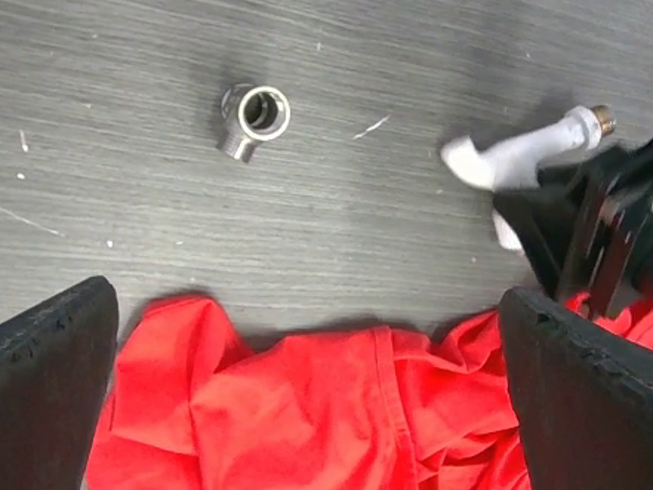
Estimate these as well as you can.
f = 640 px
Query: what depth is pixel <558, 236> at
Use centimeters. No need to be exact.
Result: It's roughly 34 cm from the lens.
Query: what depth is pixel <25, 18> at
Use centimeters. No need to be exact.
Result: It's roughly 30 cm from the lens.
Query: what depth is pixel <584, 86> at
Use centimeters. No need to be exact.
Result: It's roughly 41 cm from the lens.
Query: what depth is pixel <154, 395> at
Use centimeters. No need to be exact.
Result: It's roughly 34 cm from the lens.
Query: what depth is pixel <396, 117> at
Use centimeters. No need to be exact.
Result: It's roughly 38 cm from the lens.
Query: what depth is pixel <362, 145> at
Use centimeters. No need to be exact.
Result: It's roughly 37 cm from the lens.
